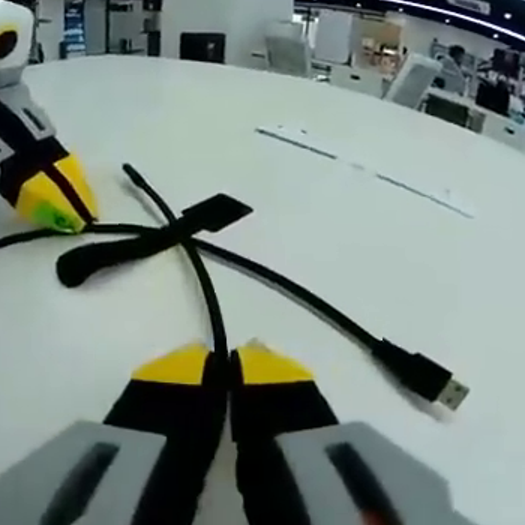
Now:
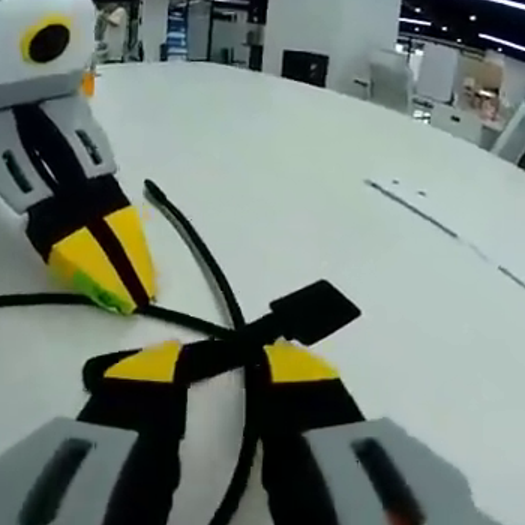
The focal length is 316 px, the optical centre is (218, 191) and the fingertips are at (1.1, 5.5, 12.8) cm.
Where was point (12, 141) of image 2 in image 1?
out of view
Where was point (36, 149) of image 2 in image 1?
out of view
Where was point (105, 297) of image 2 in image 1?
[61, 221]
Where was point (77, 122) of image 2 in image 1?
[22, 103]
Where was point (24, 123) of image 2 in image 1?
out of view
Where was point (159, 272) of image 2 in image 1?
[98, 200]
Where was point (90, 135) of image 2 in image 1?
[33, 111]
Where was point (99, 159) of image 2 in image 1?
[43, 127]
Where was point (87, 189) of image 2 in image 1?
[38, 147]
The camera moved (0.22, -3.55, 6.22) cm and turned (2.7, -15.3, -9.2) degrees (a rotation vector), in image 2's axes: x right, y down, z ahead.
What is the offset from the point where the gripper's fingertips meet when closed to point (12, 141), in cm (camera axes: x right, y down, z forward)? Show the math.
In image 1: out of view, so can't triangulate
Depth: about 13.5 cm
Right of the camera: about -10.5 cm
Down from the camera: about -2.5 cm
From the fingertips = (right, down, depth) - fingertips = (-10.5, -2.5, 13.5) - (1.1, 5.5, 12.8) = (-11.6, -8.0, 0.7) cm
Would closing now pinch that exact spot? no
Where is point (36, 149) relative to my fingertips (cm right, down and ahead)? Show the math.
In image 1: out of view, so can't triangulate
Depth: about 14.5 cm
Right of the camera: about -9.6 cm
Down from the camera: about -2.2 cm
From the fingertips = (right, down, depth) - fingertips = (-9.6, -2.2, 14.5) - (1.1, 5.5, 12.8) = (-10.7, -7.7, 1.7) cm
Would closing now pinch that exact spot? no
